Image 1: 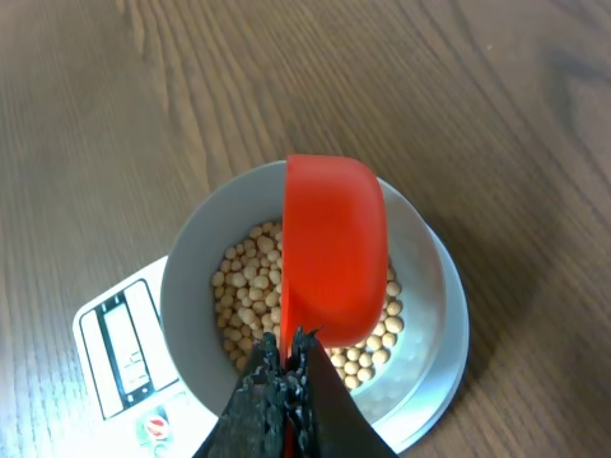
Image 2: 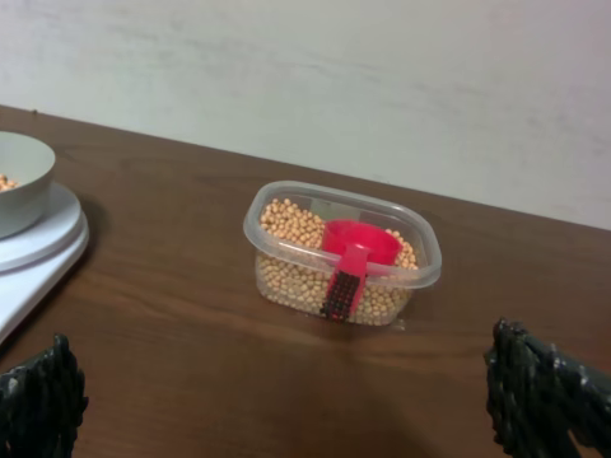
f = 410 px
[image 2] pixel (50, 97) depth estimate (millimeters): 582
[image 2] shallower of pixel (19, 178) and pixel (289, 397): pixel (289, 397)
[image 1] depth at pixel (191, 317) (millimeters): 194
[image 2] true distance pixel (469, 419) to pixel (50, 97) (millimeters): 658
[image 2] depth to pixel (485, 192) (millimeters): 627
